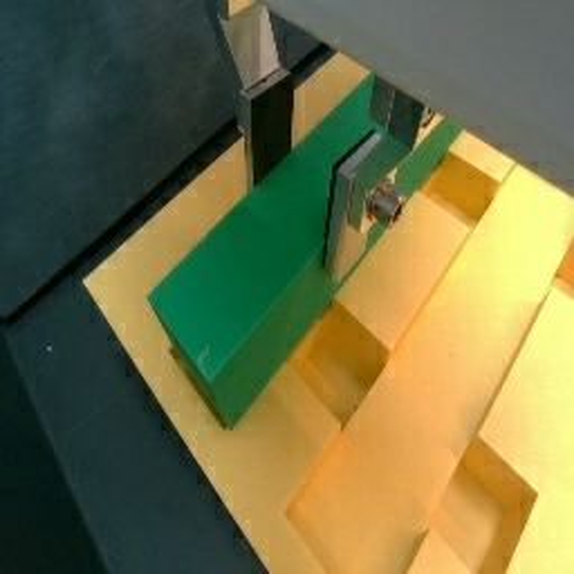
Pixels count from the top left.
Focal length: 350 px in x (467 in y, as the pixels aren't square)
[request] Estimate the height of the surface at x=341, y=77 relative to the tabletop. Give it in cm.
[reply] 5.2 cm
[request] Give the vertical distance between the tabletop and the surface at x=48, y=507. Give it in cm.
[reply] 1.8 cm
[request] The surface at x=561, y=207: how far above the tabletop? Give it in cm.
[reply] 4.1 cm
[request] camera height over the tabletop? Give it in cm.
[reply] 19.0 cm
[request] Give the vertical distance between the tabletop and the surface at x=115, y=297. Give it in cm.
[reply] 5.3 cm
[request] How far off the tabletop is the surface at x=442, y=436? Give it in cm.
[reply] 4.1 cm
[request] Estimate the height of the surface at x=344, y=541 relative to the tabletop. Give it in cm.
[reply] 4.2 cm
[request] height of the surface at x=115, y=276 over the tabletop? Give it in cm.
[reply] 5.3 cm
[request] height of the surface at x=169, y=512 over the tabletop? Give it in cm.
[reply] 0.0 cm
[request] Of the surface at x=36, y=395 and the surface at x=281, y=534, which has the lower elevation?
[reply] the surface at x=36, y=395
